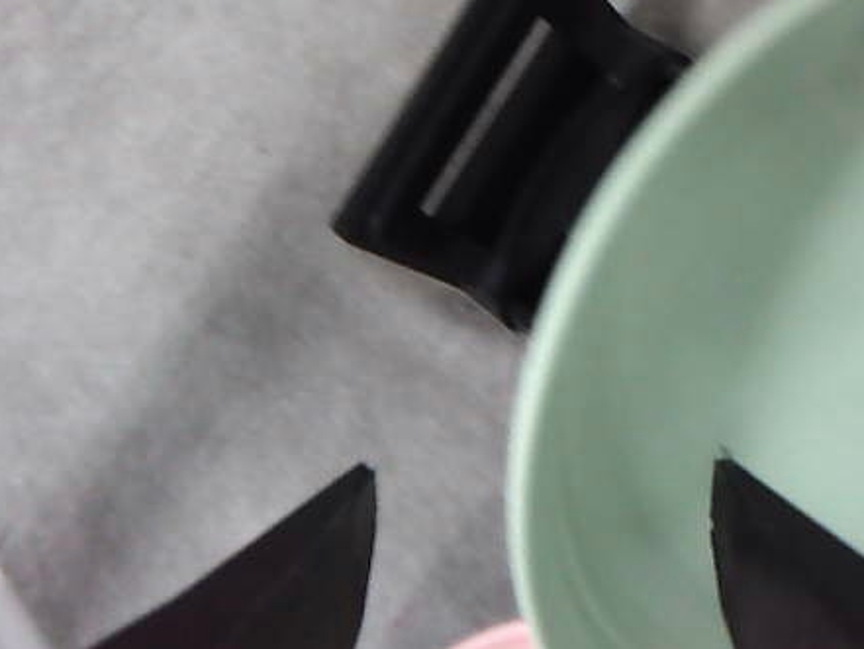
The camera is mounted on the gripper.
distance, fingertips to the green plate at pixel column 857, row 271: 109 mm
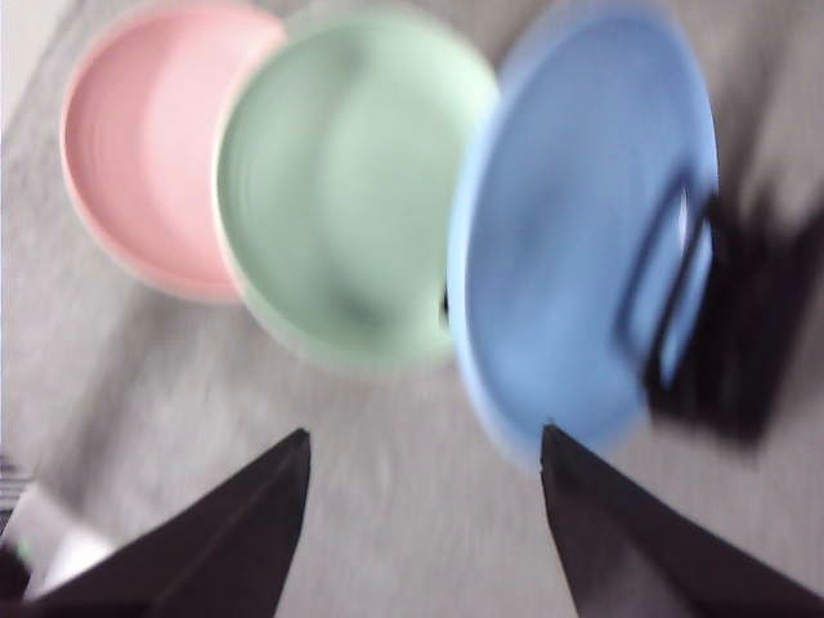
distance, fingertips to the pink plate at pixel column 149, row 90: 393 mm
